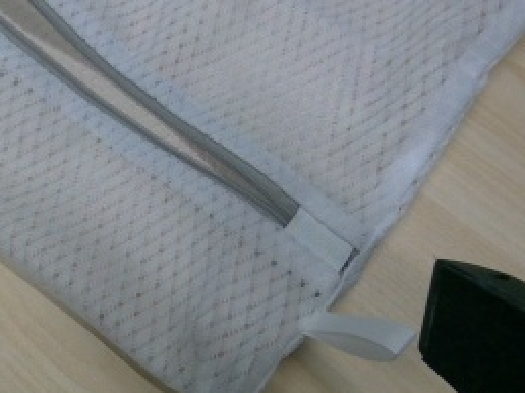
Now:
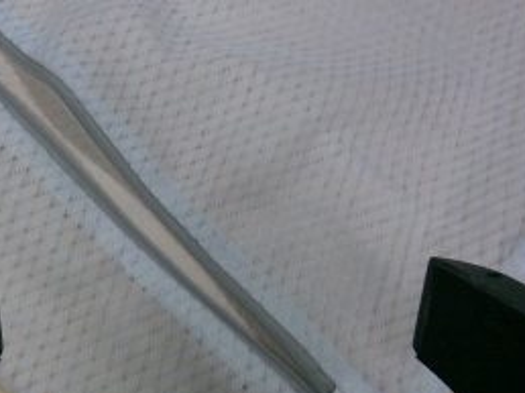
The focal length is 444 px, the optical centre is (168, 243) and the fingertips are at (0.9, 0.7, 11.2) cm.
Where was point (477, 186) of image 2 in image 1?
[419, 7]
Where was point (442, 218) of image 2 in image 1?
[388, 44]
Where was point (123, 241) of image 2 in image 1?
[86, 108]
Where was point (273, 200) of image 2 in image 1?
[224, 53]
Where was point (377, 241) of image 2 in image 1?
[328, 74]
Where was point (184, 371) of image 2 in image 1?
[155, 212]
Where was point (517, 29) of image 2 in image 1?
out of view
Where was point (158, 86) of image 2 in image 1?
out of view
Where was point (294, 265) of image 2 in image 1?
[249, 107]
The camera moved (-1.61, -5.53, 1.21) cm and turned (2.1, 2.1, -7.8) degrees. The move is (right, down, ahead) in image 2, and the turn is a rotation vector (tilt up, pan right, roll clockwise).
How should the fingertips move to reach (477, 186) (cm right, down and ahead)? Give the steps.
In image 1: (419, 7)
Lens distortion: small
With the camera's turn undone = (419, 7) rotated by (-2.1, -2.1, 7.8) degrees = (421, 66)
Disparity in y = 66 - 186 = -120 px
Pixels from centre = 66 - 243 = -177 px
Depth = (focal length × move down - pixels from centre × move ahead) / disparity = (444 × (-5.53) - (-177) × 1.21) / (-120) = (-2455.32 - (-214.17)) / (-120) = -2241.15 / (-120) = 18.7 cm
Right of the camera = (x - centre x) × depth / focal length = (477 - 168) × 18.7 / 444 = 13.0 cm
Down from the camera = (y - centre y) × depth / focal length = (186 - 243) × 18.7 / 444 = -2.4 cm
From the fingertips = (right, down, depth) - fingertips = (13.0, -2.4, 18.7) - (0.9, 0.7, 11.2) = (12.1, -3.1, 7.5) cm
Between the fingers? no
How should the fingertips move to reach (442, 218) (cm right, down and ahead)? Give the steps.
In image 1: (388, 44)
Lens distortion: small
With the camera's turn undone = (388, 44) rotated by (-2.1, -2.1, 7.8) degrees = (388, 96)
Disparity in y = 96 - 218 = -122 px
Pixels from centre = 96 - 243 = -147 px
Depth = (focal length × move down - pixels from centre × move ahead) / disparity = (444 × (-5.53) - (-147) × 1.21) / (-122) = (-2455.32 - (-177.87)) / (-122) = -2277.45 / (-122) = 18.7 cm
Right of the camera ≈ 11.7 cm
Down from the camera ≈ -1.1 cm
From the fingertips = (right, down, depth) - fingertips = (11.7, -1.1, 18.7) - (0.9, 0.7, 11.2) = (10.8, -1.8, 7.5) cm
Between the fingers? no
